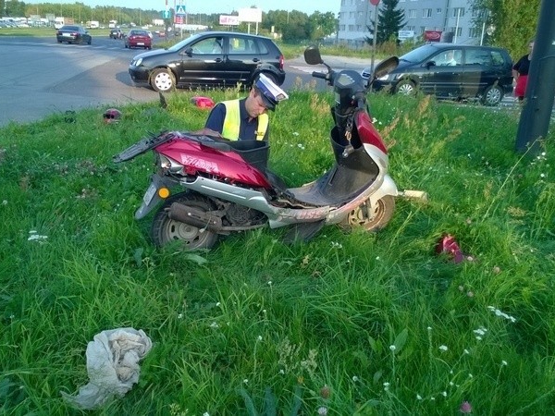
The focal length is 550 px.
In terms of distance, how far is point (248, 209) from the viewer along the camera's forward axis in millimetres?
4093

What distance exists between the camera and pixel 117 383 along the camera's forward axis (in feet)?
8.40

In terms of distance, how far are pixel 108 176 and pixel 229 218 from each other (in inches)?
74.0

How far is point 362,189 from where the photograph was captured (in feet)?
14.5

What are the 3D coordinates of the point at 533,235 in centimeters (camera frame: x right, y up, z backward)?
(210, -22, -460)

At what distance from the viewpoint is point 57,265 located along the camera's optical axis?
3.51 m

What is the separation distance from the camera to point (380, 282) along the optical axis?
11.7ft

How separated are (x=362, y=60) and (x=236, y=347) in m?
40.2

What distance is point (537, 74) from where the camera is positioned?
21.1ft

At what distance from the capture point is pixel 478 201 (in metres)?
4.83

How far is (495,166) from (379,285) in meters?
3.65

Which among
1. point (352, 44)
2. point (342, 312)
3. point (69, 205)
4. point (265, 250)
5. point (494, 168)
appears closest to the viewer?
point (342, 312)

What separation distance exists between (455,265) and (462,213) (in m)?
0.97

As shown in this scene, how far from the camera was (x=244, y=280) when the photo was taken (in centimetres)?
353

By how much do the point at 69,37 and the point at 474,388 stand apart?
142ft

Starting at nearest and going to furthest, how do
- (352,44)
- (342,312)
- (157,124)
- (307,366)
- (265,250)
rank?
(307,366) < (342,312) < (265,250) < (157,124) < (352,44)

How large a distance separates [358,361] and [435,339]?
1.49 feet

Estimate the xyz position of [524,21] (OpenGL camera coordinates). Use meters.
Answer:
(10.74, 8.13, -24.44)

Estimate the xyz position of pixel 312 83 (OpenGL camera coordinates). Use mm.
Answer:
(589, 2123, -9446)

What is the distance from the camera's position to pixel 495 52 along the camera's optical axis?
1562 cm

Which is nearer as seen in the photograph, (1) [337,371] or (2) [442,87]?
(1) [337,371]

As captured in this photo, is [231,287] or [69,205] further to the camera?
[69,205]

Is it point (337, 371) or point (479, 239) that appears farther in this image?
point (479, 239)
